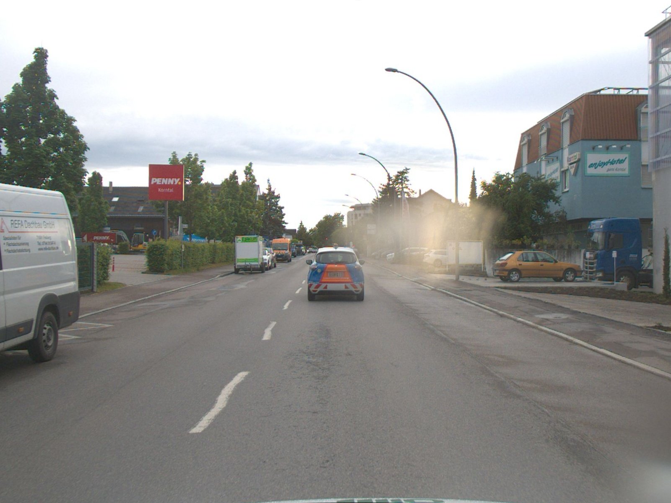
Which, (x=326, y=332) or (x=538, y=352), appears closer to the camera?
(x=538, y=352)

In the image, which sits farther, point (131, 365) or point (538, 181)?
point (538, 181)

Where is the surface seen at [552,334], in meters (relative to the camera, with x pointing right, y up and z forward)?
(4.16, -1.52, 12.90)

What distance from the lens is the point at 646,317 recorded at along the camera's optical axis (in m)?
15.6

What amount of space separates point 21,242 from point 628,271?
3144 cm

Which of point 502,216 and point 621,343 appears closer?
point 621,343

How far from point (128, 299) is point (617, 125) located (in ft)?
112

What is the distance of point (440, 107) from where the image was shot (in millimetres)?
33046

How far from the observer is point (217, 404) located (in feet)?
22.5

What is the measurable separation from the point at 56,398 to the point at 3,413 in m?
0.62

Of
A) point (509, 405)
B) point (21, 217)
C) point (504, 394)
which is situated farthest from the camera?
point (21, 217)

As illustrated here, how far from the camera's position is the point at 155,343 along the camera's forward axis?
11843mm

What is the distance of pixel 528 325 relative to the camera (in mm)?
14252

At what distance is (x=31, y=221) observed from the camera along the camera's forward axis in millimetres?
9726

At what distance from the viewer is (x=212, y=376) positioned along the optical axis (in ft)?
27.7

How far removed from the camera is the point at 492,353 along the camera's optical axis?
10.2 m

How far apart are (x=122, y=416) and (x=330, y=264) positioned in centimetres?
1331

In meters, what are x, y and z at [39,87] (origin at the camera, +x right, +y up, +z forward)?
(-11.45, 6.04, 26.52)

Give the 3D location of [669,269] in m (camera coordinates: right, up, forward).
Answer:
(16.12, -0.84, 32.20)

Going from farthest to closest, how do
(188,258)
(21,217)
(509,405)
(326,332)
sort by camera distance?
(188,258) > (326,332) > (21,217) > (509,405)

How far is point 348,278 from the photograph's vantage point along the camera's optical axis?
1948 cm

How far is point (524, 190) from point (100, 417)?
41518 mm

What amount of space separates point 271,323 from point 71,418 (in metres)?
7.85
